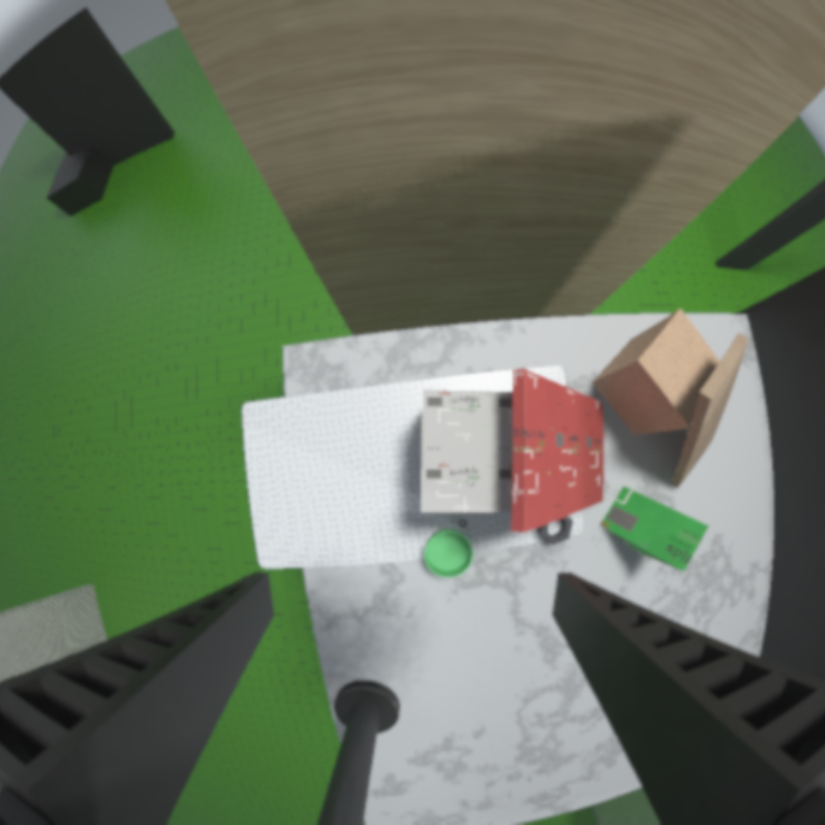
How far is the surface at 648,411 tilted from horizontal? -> around 90°
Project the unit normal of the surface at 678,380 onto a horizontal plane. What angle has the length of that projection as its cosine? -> around 90°
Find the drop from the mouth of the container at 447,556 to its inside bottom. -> around 2.4 cm
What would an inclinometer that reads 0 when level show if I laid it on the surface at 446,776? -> around 0°
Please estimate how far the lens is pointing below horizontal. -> around 83°
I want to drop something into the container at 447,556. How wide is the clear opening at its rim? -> around 5.3 cm
